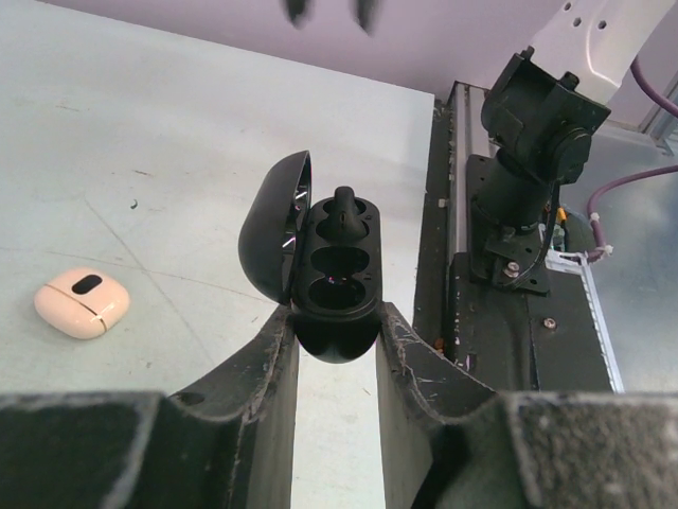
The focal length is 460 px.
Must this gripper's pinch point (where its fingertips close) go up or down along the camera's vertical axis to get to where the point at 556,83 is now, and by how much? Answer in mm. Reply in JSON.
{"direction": "up", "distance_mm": 143}

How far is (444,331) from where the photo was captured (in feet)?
1.186

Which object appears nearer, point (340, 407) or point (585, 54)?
point (340, 407)

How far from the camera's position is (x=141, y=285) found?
33.8 cm

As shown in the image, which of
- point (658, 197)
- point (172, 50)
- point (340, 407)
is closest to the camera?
point (340, 407)

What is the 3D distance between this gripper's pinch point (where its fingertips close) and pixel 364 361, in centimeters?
18.2

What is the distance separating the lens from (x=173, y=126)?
0.491 m

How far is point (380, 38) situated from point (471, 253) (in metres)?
0.410

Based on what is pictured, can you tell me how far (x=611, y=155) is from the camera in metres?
0.595

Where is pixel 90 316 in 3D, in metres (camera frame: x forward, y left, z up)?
(0.290, 0.157, -0.039)

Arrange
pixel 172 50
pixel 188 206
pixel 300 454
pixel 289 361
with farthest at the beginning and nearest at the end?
pixel 172 50 → pixel 188 206 → pixel 300 454 → pixel 289 361

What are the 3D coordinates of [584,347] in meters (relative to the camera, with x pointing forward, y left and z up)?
(0.352, -0.193, -0.073)

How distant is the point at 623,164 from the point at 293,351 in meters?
0.620

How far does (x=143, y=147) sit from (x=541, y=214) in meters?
0.394

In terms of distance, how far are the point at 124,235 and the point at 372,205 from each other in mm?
292

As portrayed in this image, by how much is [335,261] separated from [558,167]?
11.19 inches

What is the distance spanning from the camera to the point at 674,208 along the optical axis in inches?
20.59

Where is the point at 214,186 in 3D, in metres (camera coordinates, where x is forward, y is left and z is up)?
(0.431, 0.117, 0.064)

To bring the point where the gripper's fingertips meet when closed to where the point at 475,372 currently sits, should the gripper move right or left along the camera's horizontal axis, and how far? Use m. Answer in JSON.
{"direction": "right", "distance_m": 0.097}

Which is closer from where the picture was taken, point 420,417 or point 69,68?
point 420,417

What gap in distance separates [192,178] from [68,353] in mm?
199

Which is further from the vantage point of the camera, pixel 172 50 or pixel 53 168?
pixel 172 50

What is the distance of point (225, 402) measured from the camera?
73 mm

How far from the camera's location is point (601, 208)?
0.501 metres

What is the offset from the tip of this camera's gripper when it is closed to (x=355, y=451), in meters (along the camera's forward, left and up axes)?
(0.126, -0.009, -0.101)

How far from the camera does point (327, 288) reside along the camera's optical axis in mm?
120

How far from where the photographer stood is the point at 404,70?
0.684 m
